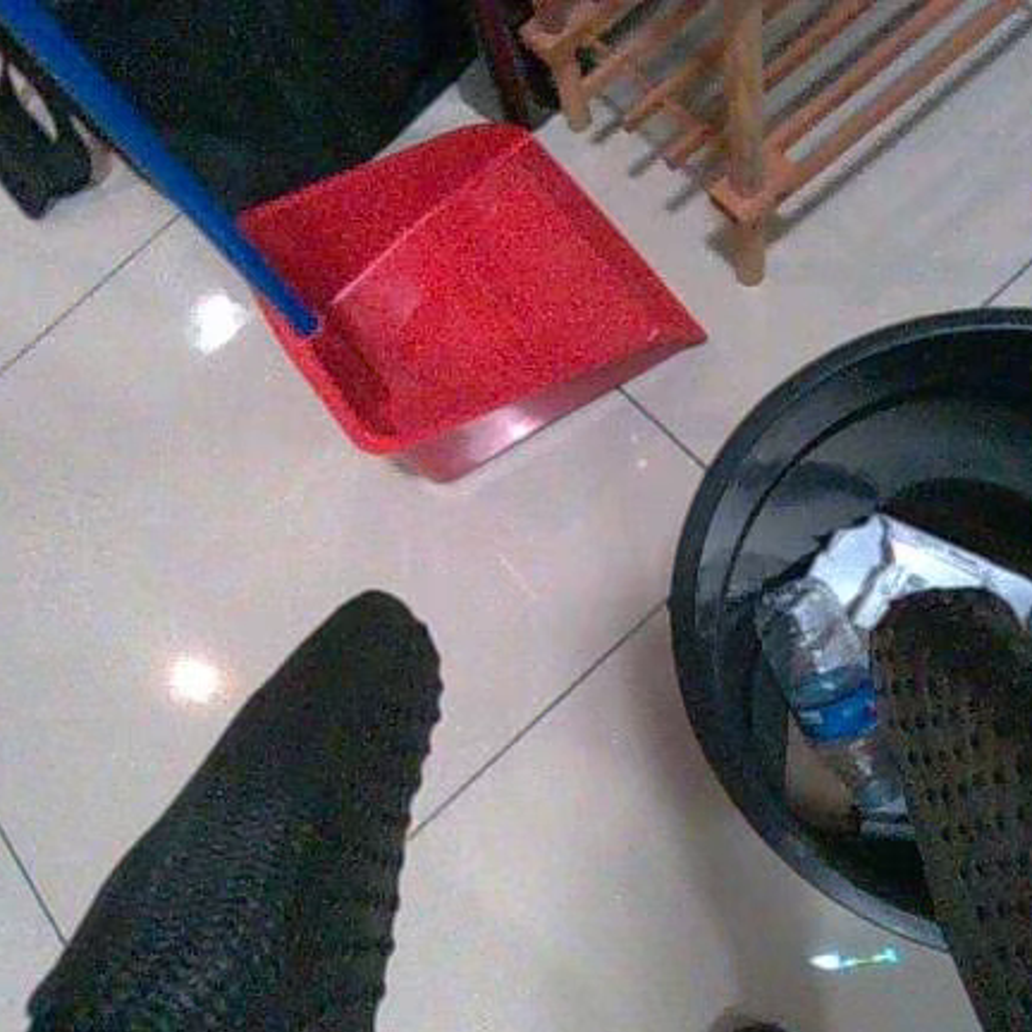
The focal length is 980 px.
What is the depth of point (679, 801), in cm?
62.8
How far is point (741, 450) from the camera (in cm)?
43.7
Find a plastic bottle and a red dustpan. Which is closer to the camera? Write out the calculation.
Plastic bottle: pixel (813, 643), depth ≈ 61.9 cm
Red dustpan: pixel (483, 304), depth ≈ 78.2 cm
Depths: 61.9 < 78.2
Answer: plastic bottle
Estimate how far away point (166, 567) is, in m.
0.753
